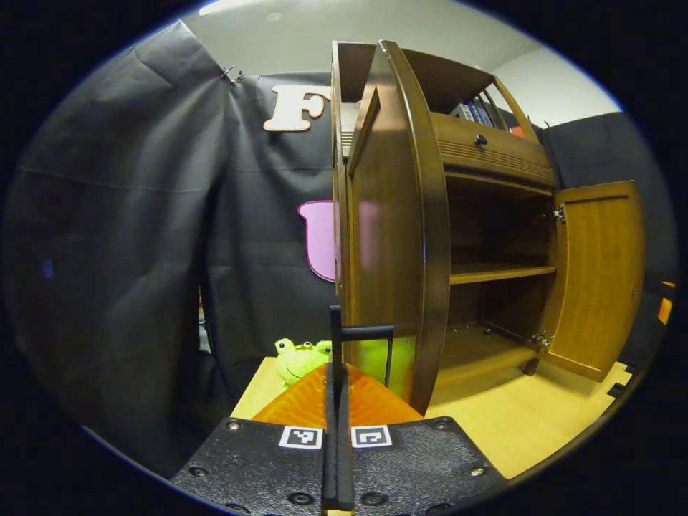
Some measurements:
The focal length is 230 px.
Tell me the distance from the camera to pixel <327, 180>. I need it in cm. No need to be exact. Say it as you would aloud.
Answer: Sixty-nine centimetres.
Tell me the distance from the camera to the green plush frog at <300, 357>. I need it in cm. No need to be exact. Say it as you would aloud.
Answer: Forty-two centimetres.
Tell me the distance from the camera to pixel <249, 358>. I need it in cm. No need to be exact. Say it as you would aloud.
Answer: Sixty-five centimetres.
